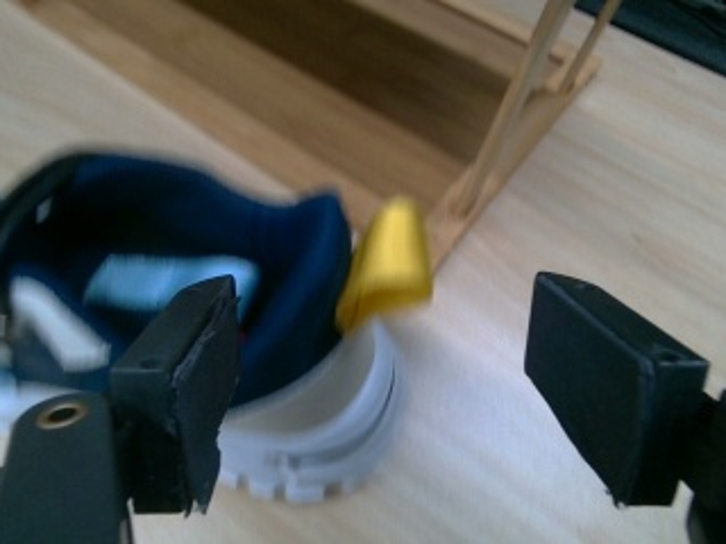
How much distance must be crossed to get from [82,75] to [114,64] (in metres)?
0.020

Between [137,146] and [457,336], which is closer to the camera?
[457,336]

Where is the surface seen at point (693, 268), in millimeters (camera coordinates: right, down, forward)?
(173, -2, 264)

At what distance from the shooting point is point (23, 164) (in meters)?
0.249

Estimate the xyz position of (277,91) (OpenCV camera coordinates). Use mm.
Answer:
(-52, -110, 297)

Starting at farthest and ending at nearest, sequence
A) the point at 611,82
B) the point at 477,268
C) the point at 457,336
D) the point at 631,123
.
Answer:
the point at 611,82, the point at 631,123, the point at 477,268, the point at 457,336

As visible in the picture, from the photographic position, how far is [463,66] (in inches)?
13.01

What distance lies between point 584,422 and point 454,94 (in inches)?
10.66

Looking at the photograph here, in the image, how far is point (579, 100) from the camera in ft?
1.081

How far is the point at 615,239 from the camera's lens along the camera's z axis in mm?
269

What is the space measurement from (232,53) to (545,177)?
8.22 inches

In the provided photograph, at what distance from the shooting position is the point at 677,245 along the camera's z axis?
0.890 feet

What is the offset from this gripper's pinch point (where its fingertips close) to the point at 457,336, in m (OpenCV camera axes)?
(0.038, 0.023, 0.113)

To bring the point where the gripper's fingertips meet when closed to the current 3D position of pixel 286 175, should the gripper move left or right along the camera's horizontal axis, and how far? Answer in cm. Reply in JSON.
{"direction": "left", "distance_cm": 4.5}

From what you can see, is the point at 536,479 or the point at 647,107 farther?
the point at 647,107

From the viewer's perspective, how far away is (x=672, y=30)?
1802 mm

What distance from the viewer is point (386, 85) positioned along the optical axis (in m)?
0.312

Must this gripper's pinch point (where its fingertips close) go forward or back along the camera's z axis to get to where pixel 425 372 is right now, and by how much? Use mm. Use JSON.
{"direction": "forward", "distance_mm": 102}

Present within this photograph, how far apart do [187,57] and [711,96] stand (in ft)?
1.163

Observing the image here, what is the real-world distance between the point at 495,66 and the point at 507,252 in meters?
0.152

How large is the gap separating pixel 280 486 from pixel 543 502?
0.334ft

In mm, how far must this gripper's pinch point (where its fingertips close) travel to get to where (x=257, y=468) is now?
98

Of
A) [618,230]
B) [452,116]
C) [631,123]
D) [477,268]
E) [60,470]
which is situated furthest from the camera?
[631,123]

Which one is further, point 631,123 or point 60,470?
point 631,123

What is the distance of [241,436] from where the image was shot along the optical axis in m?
0.169

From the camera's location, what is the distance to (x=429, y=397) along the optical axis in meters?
0.209

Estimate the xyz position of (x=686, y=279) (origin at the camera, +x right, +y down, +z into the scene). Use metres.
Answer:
(0.167, 0.004, 0.260)
